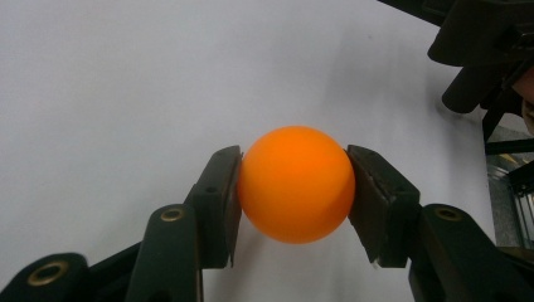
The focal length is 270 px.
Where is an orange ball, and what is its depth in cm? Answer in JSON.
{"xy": [297, 180], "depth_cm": 6.9}
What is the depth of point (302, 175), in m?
0.07
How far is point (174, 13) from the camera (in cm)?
22.5
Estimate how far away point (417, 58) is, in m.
0.26
